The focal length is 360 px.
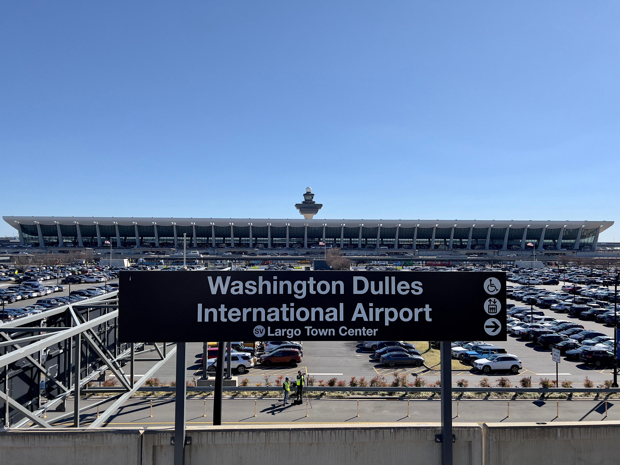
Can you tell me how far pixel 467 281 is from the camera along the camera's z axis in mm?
4977

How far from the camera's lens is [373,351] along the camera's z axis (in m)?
25.5

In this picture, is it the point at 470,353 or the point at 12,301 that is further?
the point at 12,301

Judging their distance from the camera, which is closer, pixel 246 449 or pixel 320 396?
pixel 246 449

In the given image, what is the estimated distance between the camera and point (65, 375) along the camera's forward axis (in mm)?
7594

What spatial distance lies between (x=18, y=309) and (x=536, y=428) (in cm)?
3951

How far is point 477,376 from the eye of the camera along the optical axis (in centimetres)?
2072

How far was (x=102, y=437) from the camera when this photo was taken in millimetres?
4621

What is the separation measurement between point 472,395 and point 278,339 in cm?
1576

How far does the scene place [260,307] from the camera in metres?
4.83

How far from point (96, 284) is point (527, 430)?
5994 cm

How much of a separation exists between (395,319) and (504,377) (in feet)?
63.8

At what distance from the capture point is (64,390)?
23.4 ft

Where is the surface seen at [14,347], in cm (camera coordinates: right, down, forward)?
(-613, 238, 739)

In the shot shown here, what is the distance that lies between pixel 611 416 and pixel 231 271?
1812cm

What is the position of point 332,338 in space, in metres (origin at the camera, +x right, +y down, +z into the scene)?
(0.30, 1.43, 4.82)

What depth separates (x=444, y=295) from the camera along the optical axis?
16.3ft

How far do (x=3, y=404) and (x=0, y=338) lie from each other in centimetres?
139

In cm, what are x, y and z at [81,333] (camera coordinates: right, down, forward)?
(-450, 200, 704)

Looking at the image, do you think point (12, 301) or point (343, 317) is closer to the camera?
point (343, 317)

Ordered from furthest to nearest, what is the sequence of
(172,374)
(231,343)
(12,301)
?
1. (12,301)
2. (231,343)
3. (172,374)

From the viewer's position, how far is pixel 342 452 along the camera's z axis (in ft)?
15.5

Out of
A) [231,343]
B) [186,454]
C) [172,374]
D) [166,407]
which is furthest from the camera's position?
[231,343]
